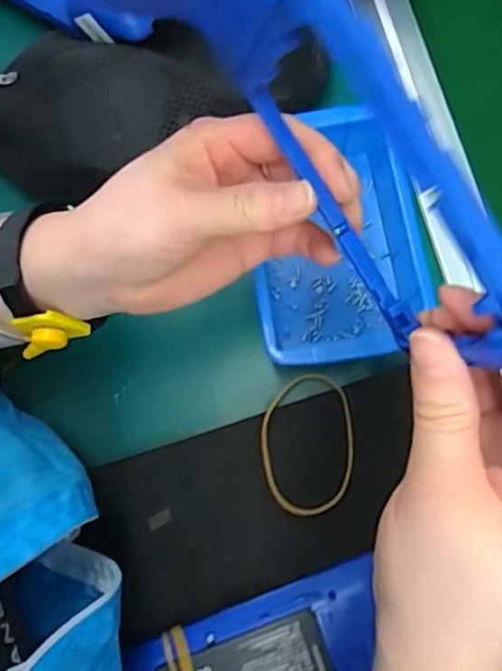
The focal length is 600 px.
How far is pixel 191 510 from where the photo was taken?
369mm

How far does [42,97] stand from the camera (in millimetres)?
365

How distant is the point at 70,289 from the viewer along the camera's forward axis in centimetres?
26.6

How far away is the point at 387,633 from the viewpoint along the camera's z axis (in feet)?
0.66

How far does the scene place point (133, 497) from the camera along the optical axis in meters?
0.37

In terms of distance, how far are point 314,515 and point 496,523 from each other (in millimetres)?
188

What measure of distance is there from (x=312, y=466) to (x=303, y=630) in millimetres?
85

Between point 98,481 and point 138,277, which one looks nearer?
point 138,277

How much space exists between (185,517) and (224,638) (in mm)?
66

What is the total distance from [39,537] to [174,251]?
134 millimetres

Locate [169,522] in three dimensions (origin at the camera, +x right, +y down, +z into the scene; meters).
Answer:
(-0.048, 0.108, 0.367)

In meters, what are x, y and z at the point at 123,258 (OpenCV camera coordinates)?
(-0.052, -0.032, 0.245)

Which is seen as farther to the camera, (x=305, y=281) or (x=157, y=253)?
(x=305, y=281)

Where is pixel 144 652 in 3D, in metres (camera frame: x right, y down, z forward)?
(-0.058, 0.171, 0.347)

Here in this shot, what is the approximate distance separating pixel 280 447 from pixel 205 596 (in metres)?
0.09

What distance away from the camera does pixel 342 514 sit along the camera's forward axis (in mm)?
359

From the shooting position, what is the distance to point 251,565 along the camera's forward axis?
0.36 meters

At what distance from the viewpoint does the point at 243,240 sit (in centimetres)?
27.0

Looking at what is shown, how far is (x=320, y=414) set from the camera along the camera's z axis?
1.235 ft

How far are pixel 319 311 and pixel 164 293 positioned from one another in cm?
14.3
